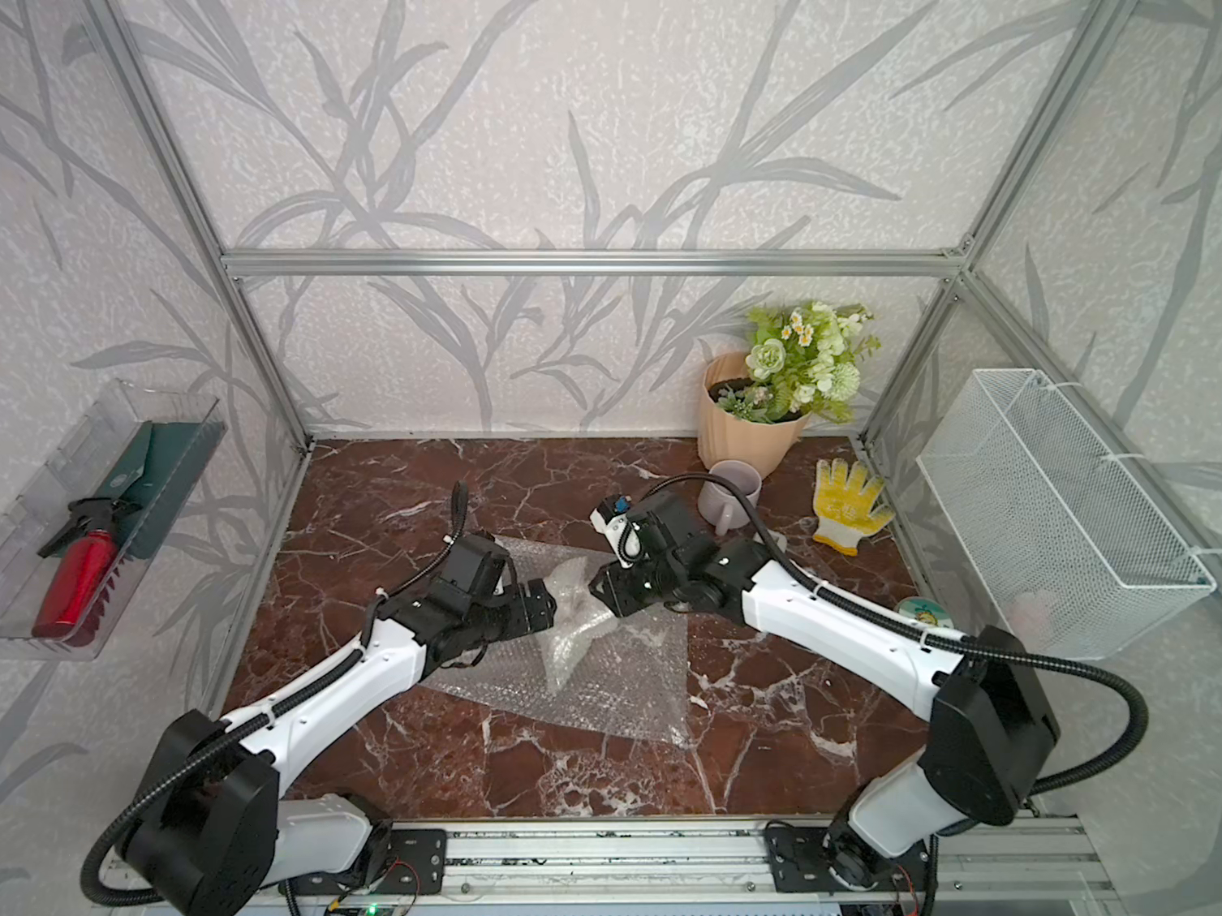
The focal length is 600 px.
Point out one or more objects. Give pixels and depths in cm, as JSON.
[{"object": "pale pink mug", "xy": [719, 505], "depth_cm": 103.4}, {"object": "green garden trowel", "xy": [174, 458], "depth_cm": 69.8}, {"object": "red handled pruning shears", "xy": [70, 601], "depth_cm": 57.7}, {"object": "terracotta flower pot", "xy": [724, 436], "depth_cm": 105.1}, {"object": "yellow work glove", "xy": [843, 505], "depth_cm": 111.3}, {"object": "aluminium mounting rail", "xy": [686, 863], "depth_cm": 76.5}]
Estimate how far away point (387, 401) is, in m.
1.210
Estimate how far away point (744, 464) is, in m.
1.066
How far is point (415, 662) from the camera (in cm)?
57.0
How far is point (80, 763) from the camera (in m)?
0.709
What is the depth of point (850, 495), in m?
1.137
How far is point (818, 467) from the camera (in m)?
1.174
